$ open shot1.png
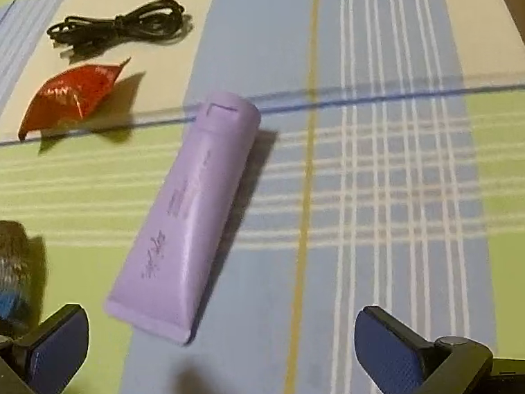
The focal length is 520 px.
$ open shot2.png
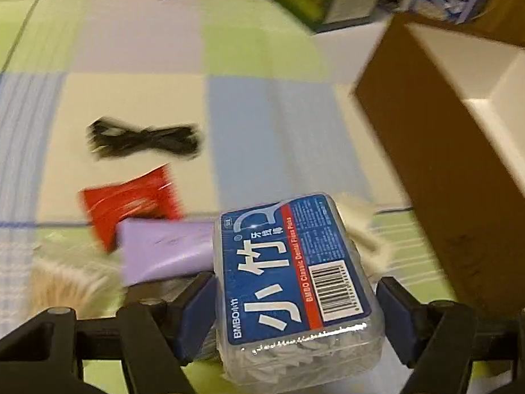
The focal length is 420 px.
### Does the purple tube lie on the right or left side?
left

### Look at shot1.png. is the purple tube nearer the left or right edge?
left

